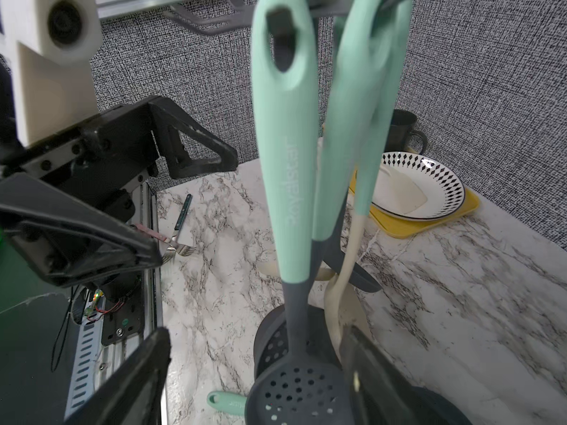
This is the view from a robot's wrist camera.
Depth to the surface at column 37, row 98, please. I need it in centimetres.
~11.6cm.
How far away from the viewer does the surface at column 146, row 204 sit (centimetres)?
~62.3cm.
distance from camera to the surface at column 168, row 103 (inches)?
~6.9in.
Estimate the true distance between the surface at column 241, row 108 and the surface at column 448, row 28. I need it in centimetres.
~50.5cm.
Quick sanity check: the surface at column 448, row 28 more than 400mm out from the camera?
Yes.
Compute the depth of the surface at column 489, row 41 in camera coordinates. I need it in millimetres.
~508mm.
